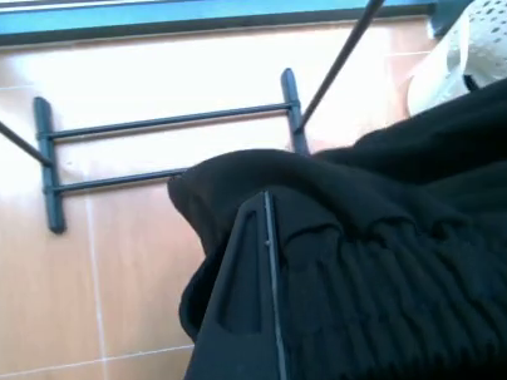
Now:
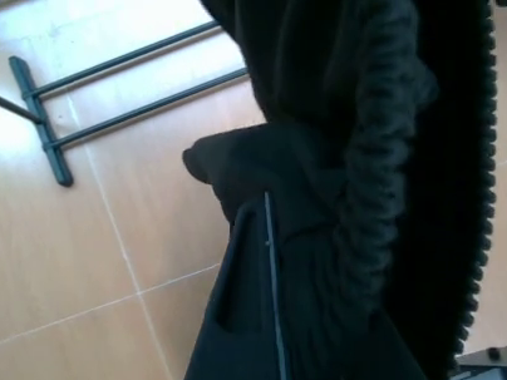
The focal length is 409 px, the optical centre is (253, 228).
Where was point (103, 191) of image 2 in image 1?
[94, 246]
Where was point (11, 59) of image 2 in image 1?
[37, 99]
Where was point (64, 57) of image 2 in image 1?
[89, 108]
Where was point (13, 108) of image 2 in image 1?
[24, 146]
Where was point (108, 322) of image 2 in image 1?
out of view
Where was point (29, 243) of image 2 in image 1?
[1, 284]
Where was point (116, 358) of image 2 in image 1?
out of view
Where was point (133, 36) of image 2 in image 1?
[161, 106]
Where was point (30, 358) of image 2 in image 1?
out of view
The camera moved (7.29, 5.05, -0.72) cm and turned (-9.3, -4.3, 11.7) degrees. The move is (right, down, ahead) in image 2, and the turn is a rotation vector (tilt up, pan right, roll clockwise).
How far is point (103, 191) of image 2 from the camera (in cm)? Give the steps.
In image 1: (94, 246)
Lens distortion: small
With the camera's turn undone = (94, 246) rotated by (9.3, 4.3, -11.7) degrees = (128, 208)
Parallax in x = 128 − 103 = 25 px
Pixels from centre = 128 − 253 = -125 px
Depth = (focal length × move right − pixels from centre × move ahead) ÷ parallax = (409 × 7.29 − (-125) × (-0.72)) ÷ 25 = (2981.61 − 90) ÷ 25 = 2891.61 ÷ 25 = 115.7 cm
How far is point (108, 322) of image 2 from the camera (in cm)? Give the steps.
In image 1: out of view, so can't triangulate
Estimated depth ≈ 116.5 cm
